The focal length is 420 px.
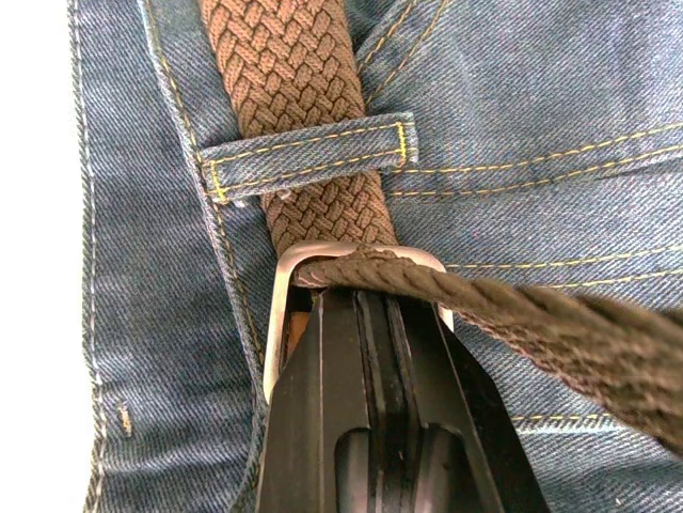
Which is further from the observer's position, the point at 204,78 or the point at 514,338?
the point at 204,78

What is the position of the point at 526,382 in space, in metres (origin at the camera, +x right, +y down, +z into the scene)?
(0.044, 0.031, 0.097)

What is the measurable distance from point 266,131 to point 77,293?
0.207 feet

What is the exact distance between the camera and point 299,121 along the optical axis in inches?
3.76

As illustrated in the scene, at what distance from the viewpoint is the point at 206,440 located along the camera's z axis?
0.094 m

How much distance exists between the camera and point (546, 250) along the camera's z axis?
0.100m

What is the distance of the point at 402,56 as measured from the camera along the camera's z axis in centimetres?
10.2

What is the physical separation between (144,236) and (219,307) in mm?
26

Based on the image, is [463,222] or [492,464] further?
[463,222]

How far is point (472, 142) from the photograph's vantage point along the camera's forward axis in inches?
4.08

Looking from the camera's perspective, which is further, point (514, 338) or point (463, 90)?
point (463, 90)

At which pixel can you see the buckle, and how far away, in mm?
[274,329], 89 mm

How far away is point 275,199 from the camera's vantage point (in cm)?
9.6

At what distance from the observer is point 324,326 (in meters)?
0.070

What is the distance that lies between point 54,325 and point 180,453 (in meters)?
0.046

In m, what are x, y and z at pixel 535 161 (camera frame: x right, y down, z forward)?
(0.048, -0.022, 0.103)

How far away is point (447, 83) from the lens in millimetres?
104

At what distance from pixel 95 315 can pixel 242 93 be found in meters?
0.063
